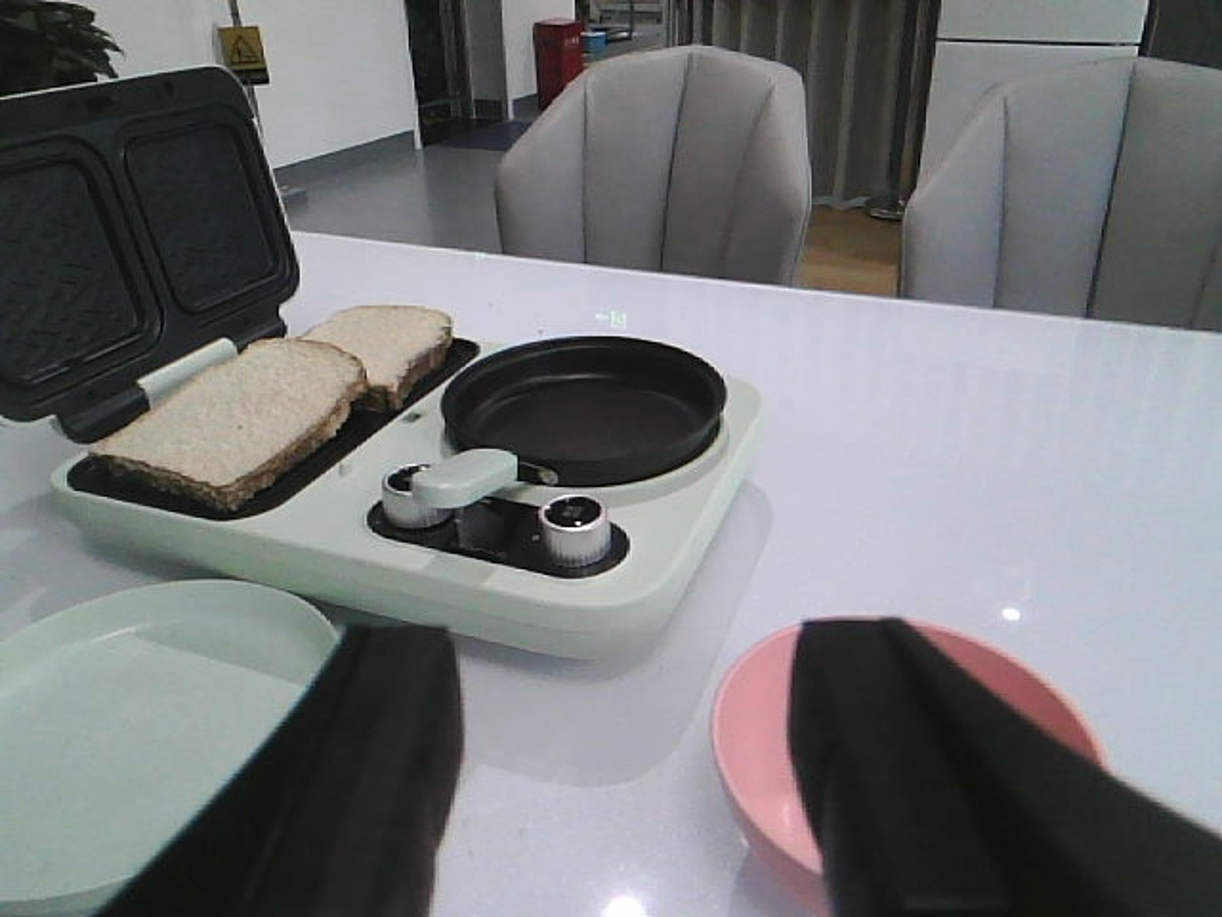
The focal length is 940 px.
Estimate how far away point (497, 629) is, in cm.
42.3
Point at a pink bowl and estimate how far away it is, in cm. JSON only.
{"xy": [753, 696], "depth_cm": 36.3}
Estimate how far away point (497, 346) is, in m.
0.66
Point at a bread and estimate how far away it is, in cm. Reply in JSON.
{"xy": [256, 411], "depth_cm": 53.1}
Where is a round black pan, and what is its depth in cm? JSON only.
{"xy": [600, 411], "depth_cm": 57.1}
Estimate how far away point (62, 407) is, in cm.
53.0
